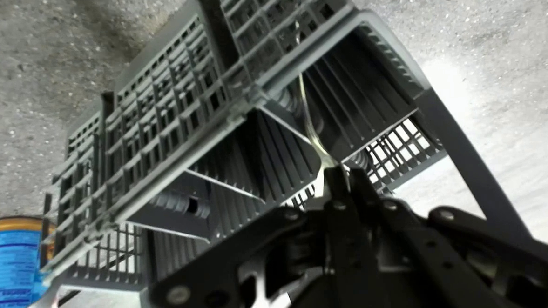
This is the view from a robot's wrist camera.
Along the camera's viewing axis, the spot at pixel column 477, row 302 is 7.3 centimetres out.
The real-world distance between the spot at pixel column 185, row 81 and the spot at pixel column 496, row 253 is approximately 14.9 centimetres.
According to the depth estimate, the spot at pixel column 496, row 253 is 10.3 centimetres from the camera.
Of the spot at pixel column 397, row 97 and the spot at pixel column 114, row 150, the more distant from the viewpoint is the spot at pixel column 114, row 150.
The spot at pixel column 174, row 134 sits 16.4 centimetres from the camera.
